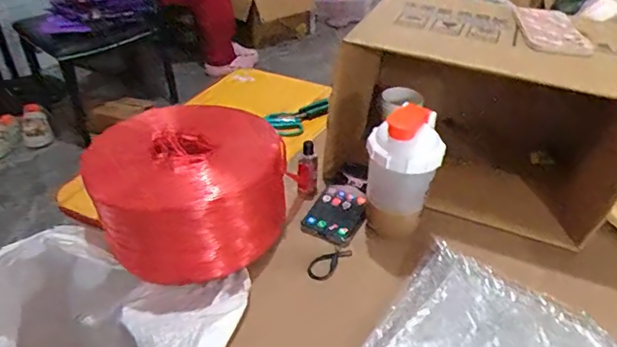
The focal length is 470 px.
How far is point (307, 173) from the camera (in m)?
0.743
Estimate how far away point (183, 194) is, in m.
0.608
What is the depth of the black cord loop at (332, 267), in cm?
65.6
